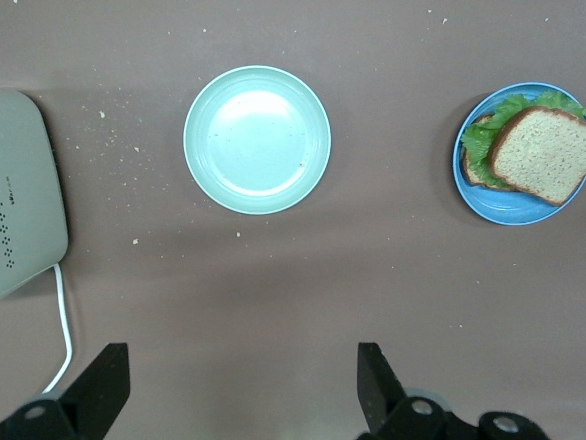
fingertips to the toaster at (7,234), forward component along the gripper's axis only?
The toaster at (7,234): 24.6 cm.
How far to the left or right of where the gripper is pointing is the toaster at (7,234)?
26.9 cm to the left or so.
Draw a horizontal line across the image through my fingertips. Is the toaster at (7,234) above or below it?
In the image, the toaster at (7,234) is above the fingertips.
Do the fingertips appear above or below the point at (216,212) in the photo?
In the photo, the fingertips are below the point at (216,212).
